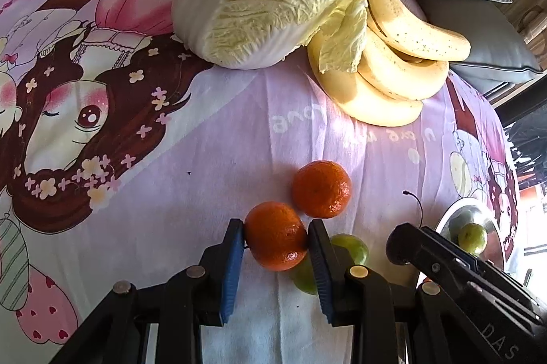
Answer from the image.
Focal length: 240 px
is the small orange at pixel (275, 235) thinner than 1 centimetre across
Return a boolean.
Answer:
False
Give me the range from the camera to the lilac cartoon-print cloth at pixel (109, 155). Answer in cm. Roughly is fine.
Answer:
14
